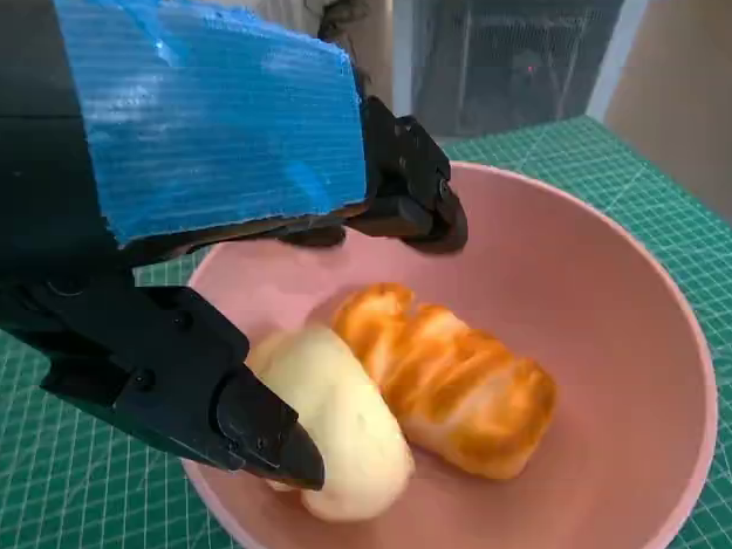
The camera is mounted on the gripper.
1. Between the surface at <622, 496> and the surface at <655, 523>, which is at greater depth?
the surface at <622, 496>
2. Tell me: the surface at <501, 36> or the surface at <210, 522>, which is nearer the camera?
the surface at <210, 522>
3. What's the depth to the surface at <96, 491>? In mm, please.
approx. 225 mm
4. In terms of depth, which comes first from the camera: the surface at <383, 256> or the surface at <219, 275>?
the surface at <219, 275>
